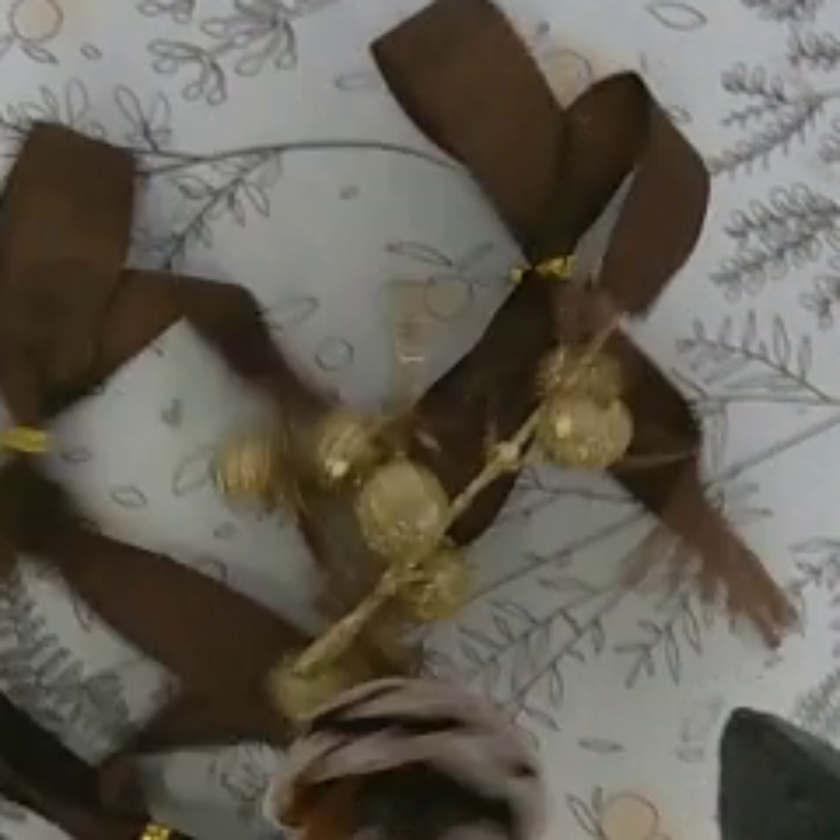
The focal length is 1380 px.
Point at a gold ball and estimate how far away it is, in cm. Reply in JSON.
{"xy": [404, 502], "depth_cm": 22.9}
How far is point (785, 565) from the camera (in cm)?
24.0
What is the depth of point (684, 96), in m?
0.241
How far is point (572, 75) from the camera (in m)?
0.242
